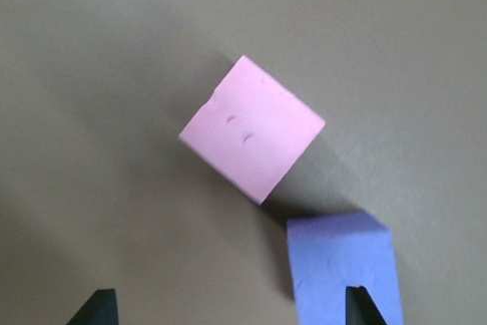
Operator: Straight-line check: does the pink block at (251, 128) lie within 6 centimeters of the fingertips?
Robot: No
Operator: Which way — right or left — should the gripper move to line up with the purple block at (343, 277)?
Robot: Right
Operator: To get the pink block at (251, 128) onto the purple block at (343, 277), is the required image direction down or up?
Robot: Down
